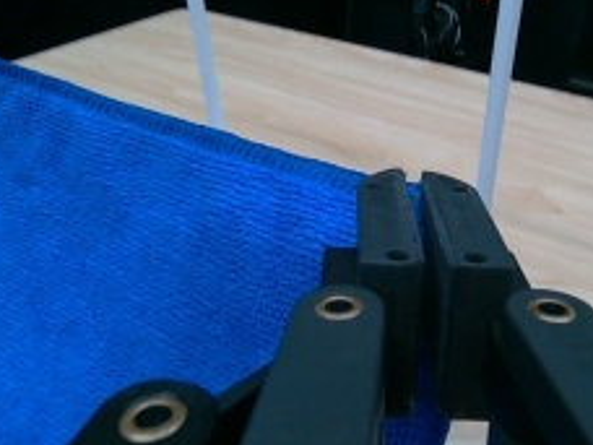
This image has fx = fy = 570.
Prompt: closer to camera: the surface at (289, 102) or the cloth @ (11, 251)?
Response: The cloth @ (11, 251) is in front.

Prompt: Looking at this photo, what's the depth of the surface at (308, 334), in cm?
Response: 6.7 centimetres.

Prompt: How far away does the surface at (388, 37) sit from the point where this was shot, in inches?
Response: Approximately 61.4 inches.

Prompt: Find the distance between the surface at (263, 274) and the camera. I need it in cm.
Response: Roughly 13.4 centimetres.

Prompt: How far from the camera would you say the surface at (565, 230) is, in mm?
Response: About 304 millimetres from the camera.

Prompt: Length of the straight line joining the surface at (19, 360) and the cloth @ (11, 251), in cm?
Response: That's roughly 3.3 centimetres.

